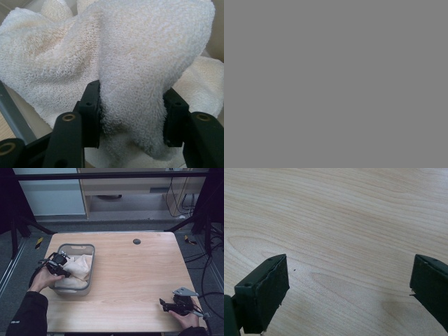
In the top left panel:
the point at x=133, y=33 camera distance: 8.2 cm
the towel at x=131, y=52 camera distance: 8.1 cm
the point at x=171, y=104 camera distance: 7.5 cm
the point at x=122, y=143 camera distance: 8.6 cm
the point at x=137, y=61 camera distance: 7.9 cm
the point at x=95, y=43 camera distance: 9.1 cm
